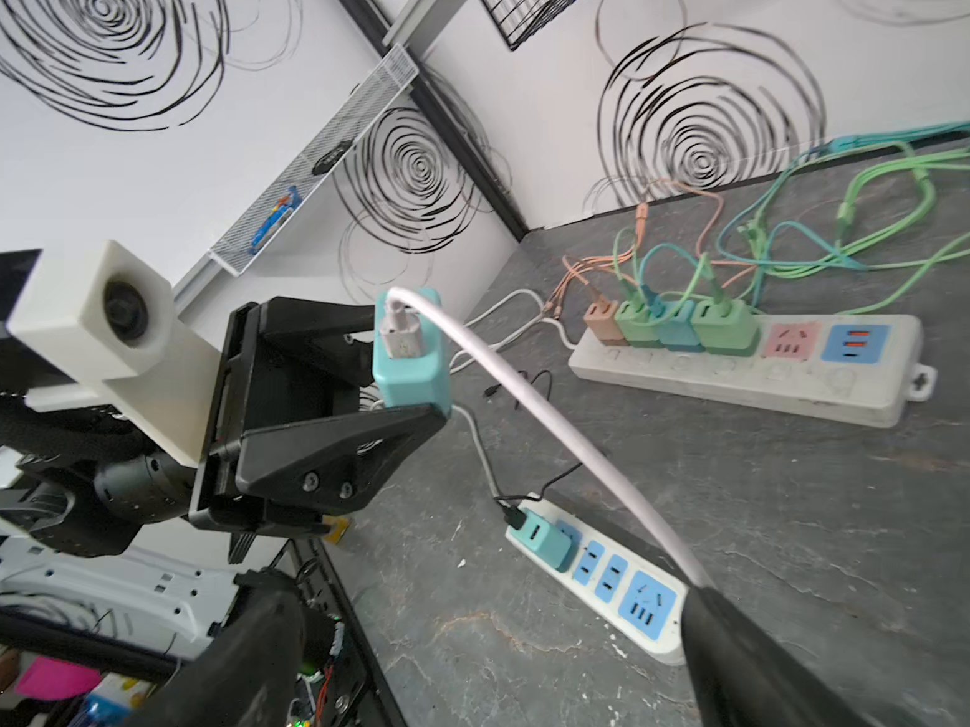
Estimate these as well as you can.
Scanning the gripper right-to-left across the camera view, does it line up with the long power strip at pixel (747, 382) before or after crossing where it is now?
before
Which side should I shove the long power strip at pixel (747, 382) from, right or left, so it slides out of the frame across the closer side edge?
left
